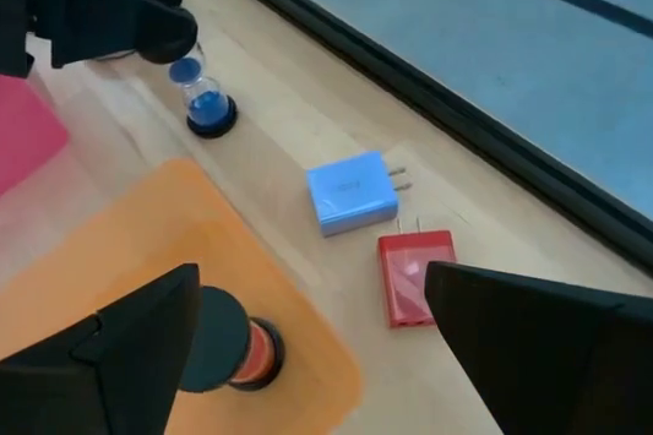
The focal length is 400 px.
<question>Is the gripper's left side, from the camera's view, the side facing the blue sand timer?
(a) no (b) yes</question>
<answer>(b)</answer>
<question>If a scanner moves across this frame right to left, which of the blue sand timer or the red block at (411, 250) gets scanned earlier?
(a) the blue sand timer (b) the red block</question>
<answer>(b)</answer>
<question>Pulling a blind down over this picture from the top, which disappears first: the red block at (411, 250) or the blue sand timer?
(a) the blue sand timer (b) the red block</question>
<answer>(a)</answer>
